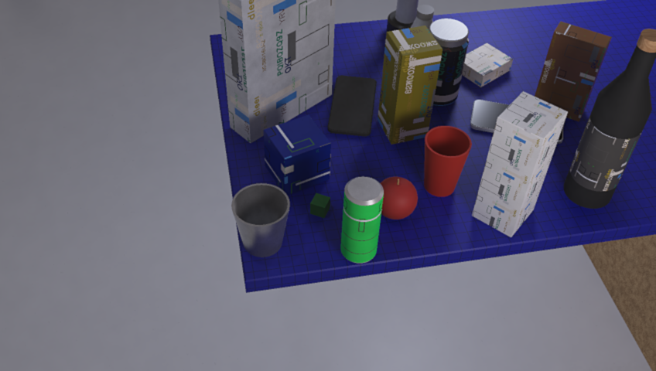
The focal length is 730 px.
(1) How far back from the lens is pixel x=356, y=103?
A. 0.62 m
B. 1.30 m
C. 0.90 m
Solution: B.
(2) Depth reading at the phone at x=352, y=106?
A. 1.29 m
B. 0.64 m
C. 0.91 m
Solution: A.
(3) What's the depth of the can at x=361, y=219 in this frame?
A. 0.98 m
B. 0.40 m
C. 0.63 m
Solution: A.
(4) Give me the depth of pixel x=212, y=85.
A. 1.83 m
B. 2.76 m
C. 4.17 m
Solution: B.
(5) Relative to the camera, is pixel x=495, y=184 farther off than pixel x=425, y=5?
A. Yes
B. No
Solution: B.
(6) Is the box at x=517, y=162 nearer to the camera than pixel x=252, y=340, or the other way round?
A. the box at x=517, y=162
B. pixel x=252, y=340
Solution: A.
(7) Out of pixel x=500, y=159 and pixel x=408, y=336, which one is the farther away?
A. pixel x=500, y=159
B. pixel x=408, y=336
Solution: B.
(8) Please determine how far apart the phone at x=352, y=106 and the can at x=361, y=219 are.
A. 0.69 m
B. 0.36 m
C. 0.19 m
D. 1.34 m
Solution: B.
